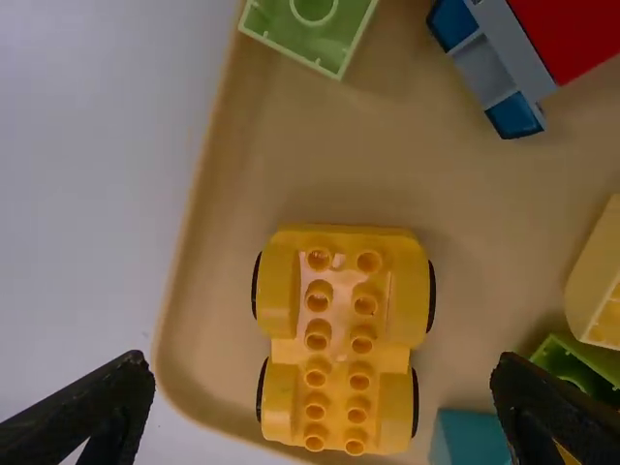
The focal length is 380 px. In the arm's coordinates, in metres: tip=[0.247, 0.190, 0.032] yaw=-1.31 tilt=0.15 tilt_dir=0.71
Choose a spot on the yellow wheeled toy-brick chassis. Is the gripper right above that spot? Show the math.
Yellow wheeled toy-brick chassis: pixel (339, 335)
Spot straight below the gripper: (327, 298)
Gap right in the picture ≈ 0.004 m
Gap up in the picture ≈ -0.016 m
Picture right, in the arm's axes = (cos(yaw), sin(yaw)) = (cos(-1.31), sin(-1.31)) = (0.258, -0.966)
Picture up, in the arm's axes = (-sin(yaw), cos(yaw)) = (0.966, 0.258)
Move = gap right × picture right + gap up × picture up = 0.004 × (0.258, -0.966) + (-0.016) × (0.966, 0.258) = (-0.014, -0.008) m
Target = tip + move = (0.247, 0.190) + (-0.014, -0.008) = (0.233, 0.182) m
Distance to move = √((-0.014)² + (-0.008)²) = 0.016 m
Lined up (within 0.02 m)? 0.016 < 0.02, so yes
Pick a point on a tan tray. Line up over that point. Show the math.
Tan tray: pixel (368, 164)
Spot straight below the gripper: (327, 298)
Gap right in the picture ≈ 0.014 m
Gap up in the picture ≈ 0.044 m
Picture right, in the arm's axes = (cos(yaw), sin(yaw)) = (cos(-1.31), sin(-1.31)) = (0.258, -0.966)
Picture up, in the arm's axes = (-sin(yaw), cos(yaw)) = (0.966, 0.258)
Move = gap right × picture right + gap up × picture up = 0.014 × (0.258, -0.966) + 0.044 × (0.966, 0.258) = (0.046, -0.002) m
Target = tip + move = (0.247, 0.190) + (0.046, -0.002) = (0.293, 0.188) m
Distance to move = √(0.046² + (-0.002)²) = 0.046 m
Lined up to begin with (within 0.02 m)? 0.046 ≥ 0.02, so no
